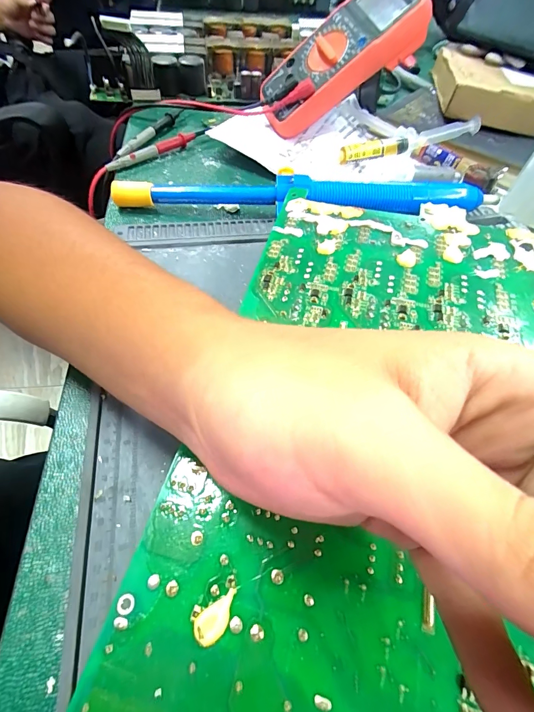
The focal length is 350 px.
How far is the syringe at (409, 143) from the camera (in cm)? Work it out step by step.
Opposite edges: (339, 151), (480, 129)
True size: about 14.9 cm
Size in pixels = sqrt((480 - 339)^2 + (151 - 129)^2) = 143 px
Distance = focal length * true size / size in pixels = 350 * 14.9 / 143 = 36.5 cm
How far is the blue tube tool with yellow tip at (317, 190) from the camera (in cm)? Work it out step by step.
Opposite edges: (111, 190), (484, 195)
True size: about 31.8 cm
Size in pixels = sqrt((484 - 111)^2 + (195 - 190)^2) = 373 px
Distance = focal length * true size / size in pixels = 350 * 31.8 / 373 = 29.8 cm
